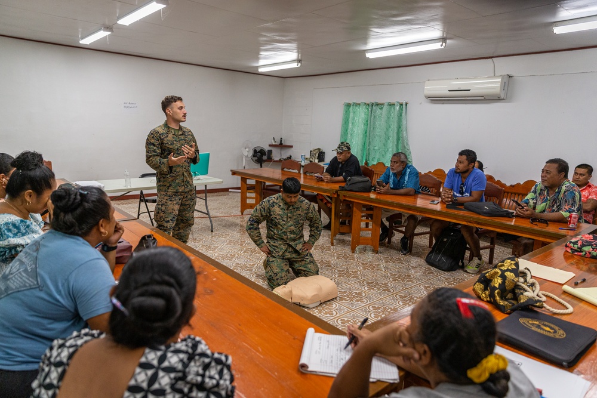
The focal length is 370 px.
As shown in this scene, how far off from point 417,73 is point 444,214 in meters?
3.56

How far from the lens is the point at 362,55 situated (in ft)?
18.8

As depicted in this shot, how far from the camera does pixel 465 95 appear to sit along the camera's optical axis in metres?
5.54

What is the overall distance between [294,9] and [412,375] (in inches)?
130

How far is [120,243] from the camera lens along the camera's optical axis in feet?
7.06

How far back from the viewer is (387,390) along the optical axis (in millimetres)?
1165

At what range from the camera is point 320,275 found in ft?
11.1

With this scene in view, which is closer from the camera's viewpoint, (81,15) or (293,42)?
(81,15)

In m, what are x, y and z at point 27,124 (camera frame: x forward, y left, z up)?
(5.80, 4.21, 1.16)

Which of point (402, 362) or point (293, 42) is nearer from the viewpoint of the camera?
point (402, 362)

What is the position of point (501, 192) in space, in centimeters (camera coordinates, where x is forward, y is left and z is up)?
(420, -228, 7)

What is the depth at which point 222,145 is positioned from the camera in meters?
8.08

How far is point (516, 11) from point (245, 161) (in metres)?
6.06

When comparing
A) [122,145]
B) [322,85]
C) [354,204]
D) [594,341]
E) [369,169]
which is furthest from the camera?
[322,85]

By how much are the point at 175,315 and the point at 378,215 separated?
382 centimetres

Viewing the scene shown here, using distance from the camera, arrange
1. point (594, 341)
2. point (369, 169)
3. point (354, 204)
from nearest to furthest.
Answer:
point (594, 341) → point (354, 204) → point (369, 169)

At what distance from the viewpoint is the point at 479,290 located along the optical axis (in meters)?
1.79

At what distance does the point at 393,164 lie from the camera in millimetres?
4570

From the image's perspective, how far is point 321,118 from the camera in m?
8.05

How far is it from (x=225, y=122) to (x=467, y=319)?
7705mm

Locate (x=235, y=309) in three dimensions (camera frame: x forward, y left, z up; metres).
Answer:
(1.60, 0.27, -0.47)

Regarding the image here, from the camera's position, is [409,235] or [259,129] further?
[259,129]

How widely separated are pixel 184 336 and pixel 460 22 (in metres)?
3.84
